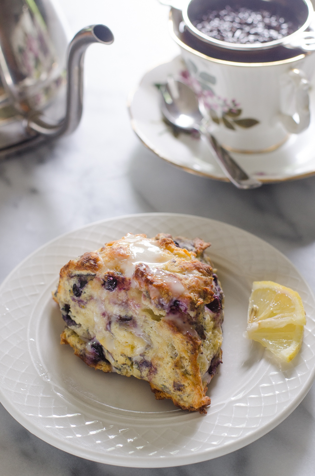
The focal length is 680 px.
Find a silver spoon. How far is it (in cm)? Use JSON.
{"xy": [193, 120], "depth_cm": 48.4}
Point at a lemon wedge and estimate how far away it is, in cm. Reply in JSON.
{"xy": [276, 319], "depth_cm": 35.5}
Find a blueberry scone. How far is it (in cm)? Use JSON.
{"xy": [146, 314], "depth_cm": 33.6}
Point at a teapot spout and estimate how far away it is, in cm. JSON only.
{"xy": [73, 82], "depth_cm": 44.4}
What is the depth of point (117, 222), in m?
0.403
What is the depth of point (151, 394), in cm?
34.4
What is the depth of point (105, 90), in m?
0.563
